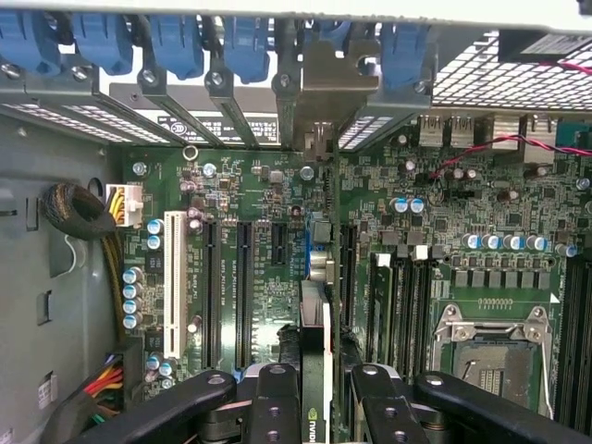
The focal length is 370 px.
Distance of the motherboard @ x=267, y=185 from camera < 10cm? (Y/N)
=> N
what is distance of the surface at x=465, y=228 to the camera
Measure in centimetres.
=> Estimated at 22.3cm.
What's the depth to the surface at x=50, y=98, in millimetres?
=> About 113mm.
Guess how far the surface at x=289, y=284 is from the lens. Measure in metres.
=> Depth: 0.224m.
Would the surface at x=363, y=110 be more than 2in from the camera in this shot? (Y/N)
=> Y
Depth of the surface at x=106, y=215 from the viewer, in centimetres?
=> 18.0cm from the camera.
